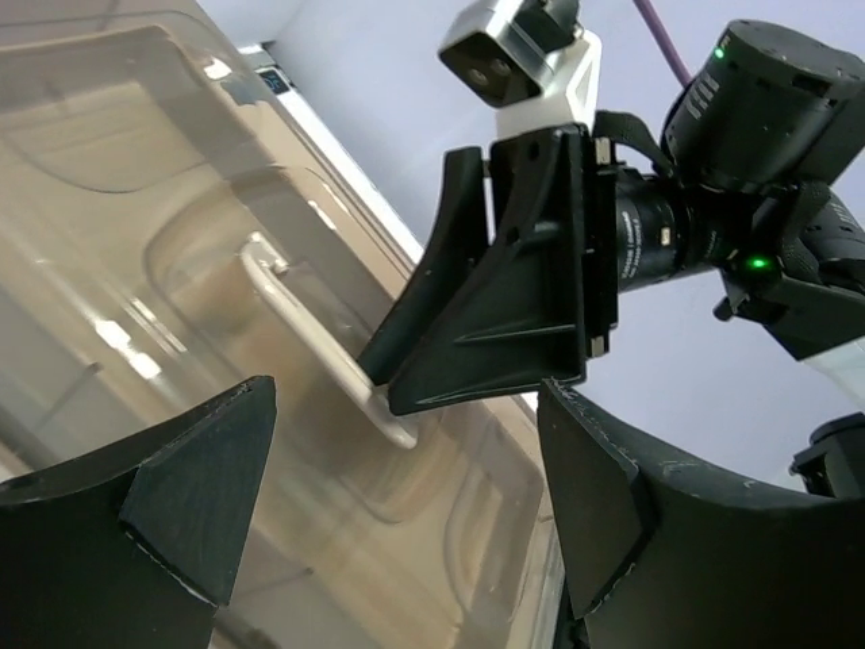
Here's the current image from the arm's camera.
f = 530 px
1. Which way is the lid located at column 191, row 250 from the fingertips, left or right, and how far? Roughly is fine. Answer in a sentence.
Measured sideways from the fingers, the position of the lid located at column 191, row 250 is 10 cm to the left.
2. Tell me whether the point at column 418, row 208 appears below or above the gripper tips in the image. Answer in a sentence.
In the image, the point at column 418, row 208 is above the gripper tips.
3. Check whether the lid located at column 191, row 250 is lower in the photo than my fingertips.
No.
